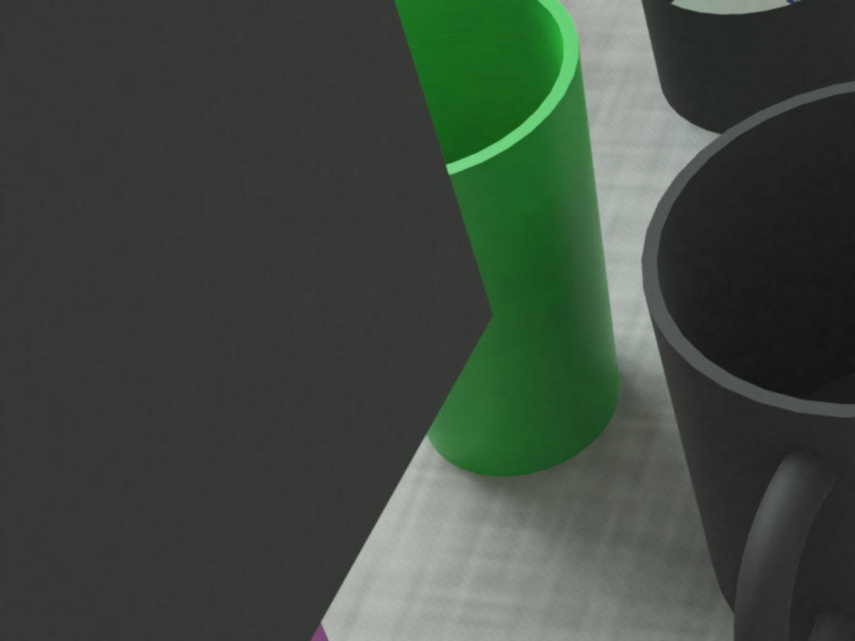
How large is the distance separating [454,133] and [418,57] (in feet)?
0.072

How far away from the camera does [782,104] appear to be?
499mm

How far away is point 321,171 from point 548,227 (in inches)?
6.64

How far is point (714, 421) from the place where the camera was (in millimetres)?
463

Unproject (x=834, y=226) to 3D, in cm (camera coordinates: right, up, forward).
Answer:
(8.5, 2.0, 52.2)

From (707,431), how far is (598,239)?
7.7cm

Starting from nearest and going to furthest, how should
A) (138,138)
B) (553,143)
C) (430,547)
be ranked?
(138,138) < (553,143) < (430,547)

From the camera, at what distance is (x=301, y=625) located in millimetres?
359

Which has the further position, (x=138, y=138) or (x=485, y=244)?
(x=485, y=244)

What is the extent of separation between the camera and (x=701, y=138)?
24.60 inches

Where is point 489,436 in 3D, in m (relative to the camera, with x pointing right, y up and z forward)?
(0.014, -0.026, 0.550)

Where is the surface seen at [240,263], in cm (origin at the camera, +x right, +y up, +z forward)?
(-2.5, 0.8, 32.9)

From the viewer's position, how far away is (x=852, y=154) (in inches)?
20.04

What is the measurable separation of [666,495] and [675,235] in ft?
0.259

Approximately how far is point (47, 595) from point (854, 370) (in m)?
0.288

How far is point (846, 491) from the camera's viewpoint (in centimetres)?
45.4

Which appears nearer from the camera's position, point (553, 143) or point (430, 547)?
point (553, 143)

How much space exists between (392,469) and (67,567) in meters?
0.083

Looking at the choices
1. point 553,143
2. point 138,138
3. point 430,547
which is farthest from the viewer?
point 430,547

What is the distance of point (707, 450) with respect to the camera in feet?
1.558

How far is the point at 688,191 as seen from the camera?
0.492 metres

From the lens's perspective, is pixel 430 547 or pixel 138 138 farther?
pixel 430 547

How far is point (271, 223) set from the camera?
335 mm
